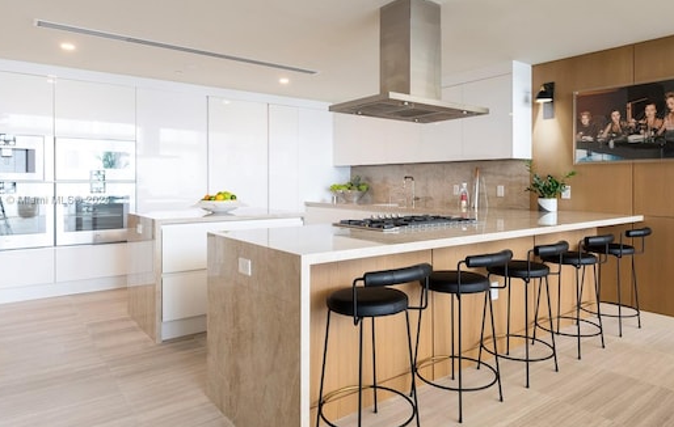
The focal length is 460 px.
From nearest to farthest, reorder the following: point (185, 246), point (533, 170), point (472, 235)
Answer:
point (472, 235) → point (185, 246) → point (533, 170)

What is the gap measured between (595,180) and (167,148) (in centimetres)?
441

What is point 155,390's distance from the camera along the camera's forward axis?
102 inches

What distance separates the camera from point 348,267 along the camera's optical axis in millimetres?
2247

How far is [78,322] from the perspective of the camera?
383cm

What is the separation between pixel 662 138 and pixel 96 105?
5242mm

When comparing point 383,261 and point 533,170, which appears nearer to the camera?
point 383,261

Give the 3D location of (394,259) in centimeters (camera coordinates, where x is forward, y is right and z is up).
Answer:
(241, 30, -24)

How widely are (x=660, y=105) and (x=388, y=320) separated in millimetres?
2862

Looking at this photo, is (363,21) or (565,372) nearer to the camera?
(565,372)

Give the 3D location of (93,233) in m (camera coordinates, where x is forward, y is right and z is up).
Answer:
(4.90, -2.51, -0.21)

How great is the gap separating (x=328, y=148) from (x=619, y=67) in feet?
12.5

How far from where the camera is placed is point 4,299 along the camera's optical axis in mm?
4487

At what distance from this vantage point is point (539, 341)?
2.98 metres

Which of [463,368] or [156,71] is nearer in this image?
[463,368]

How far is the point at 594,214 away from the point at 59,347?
166 inches

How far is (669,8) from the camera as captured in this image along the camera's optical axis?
284 centimetres

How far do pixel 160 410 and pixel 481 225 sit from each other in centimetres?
204

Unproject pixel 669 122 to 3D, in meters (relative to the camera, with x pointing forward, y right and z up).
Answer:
(3.40, 2.59, 0.71)

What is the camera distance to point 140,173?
5.09 m

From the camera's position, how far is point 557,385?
2.51m

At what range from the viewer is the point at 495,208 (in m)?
4.66

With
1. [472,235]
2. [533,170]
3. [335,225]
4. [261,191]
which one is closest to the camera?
[472,235]
